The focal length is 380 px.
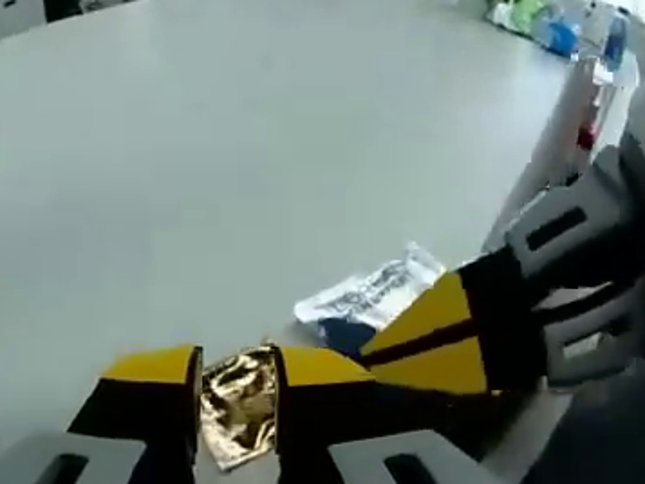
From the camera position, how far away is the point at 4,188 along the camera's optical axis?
0.911 ft

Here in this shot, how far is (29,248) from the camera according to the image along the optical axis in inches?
9.52

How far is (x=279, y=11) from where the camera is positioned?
2.475 ft

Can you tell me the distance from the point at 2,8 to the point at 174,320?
2314 millimetres

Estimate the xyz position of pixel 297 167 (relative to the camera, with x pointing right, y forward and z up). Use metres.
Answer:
(-0.023, 0.355, 0.070)

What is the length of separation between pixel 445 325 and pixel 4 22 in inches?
95.82

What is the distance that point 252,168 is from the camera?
345mm

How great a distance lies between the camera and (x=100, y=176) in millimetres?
310

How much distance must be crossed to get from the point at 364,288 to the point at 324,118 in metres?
0.23

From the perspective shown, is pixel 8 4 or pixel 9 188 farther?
pixel 8 4

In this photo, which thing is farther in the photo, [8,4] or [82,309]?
[8,4]

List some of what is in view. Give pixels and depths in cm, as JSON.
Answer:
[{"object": "white-and-blue sachet", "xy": [367, 293], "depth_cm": 26.3}, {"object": "white table", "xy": [196, 138], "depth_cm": 37.0}, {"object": "gold foil packet", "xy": [239, 405], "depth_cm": 20.2}]

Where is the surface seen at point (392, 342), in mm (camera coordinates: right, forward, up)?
(27, 140, -38)

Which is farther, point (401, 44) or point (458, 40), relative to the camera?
point (458, 40)

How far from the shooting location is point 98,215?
0.915ft

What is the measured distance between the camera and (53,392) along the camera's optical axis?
177 millimetres

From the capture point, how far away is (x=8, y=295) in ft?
0.69

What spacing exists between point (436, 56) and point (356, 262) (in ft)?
1.75
